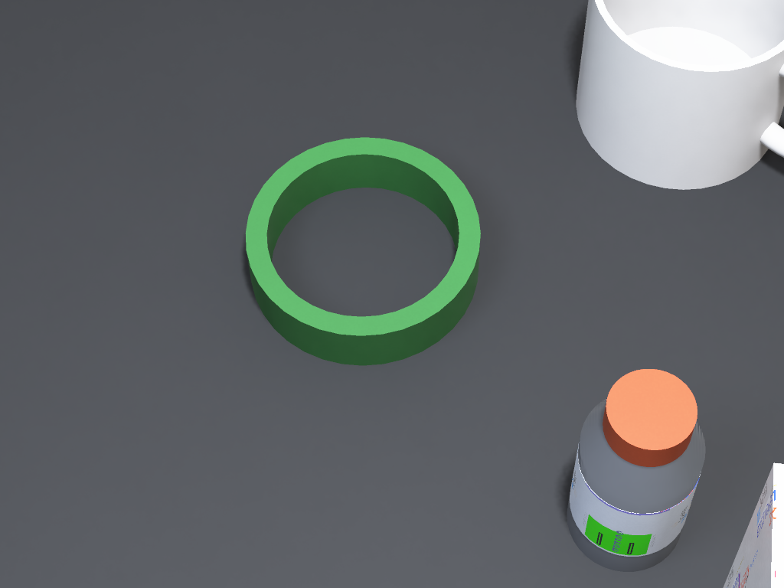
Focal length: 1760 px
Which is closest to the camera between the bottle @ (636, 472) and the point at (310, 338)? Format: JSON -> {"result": "bottle @ (636, 472)"}
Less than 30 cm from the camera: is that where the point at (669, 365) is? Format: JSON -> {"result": false}
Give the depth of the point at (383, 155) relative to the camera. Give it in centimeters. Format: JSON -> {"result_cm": 71.3}
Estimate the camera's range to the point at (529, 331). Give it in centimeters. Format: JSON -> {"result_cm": 69.8}
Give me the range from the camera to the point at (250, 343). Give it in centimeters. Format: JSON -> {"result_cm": 69.7}
